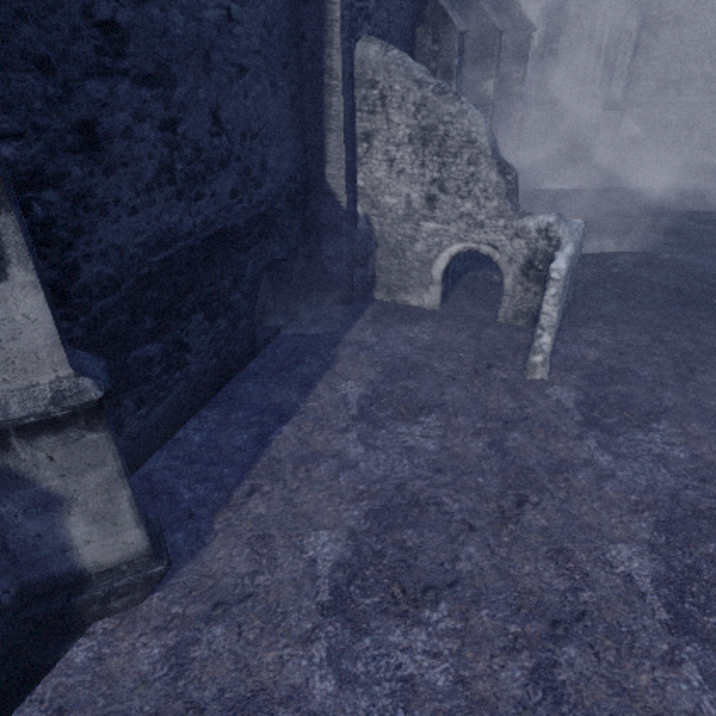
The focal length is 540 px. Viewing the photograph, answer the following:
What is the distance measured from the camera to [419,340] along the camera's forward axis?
33.6ft

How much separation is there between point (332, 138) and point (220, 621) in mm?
8324

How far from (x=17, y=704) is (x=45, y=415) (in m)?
2.60

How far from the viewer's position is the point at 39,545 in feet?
15.4

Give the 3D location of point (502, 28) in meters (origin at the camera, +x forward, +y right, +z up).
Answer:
(15.93, 3.98, 8.93)

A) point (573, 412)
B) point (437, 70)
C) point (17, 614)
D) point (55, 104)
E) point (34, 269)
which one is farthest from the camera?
point (437, 70)

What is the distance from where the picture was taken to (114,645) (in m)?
4.92

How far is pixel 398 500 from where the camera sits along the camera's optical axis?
6.53 m

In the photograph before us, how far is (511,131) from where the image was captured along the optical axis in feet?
70.5

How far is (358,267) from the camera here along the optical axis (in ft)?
37.6

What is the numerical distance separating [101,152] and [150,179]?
0.76m

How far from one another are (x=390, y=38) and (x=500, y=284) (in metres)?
5.44

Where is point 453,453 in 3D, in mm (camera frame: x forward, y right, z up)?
(7319, 1304, -1330)

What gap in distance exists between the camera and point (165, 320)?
7326 millimetres

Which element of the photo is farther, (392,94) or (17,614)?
(392,94)

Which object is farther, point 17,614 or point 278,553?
point 278,553

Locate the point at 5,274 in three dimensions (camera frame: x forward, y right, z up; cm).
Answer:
(389, -245, 56)

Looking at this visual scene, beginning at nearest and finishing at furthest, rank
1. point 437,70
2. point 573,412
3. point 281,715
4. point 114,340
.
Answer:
point 281,715 → point 114,340 → point 573,412 → point 437,70

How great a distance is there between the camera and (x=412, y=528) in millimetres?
6131

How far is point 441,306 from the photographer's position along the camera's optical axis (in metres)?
11.6

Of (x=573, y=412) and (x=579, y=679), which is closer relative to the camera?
(x=579, y=679)

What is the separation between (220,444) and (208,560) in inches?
82.5

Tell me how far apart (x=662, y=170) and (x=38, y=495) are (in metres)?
24.5
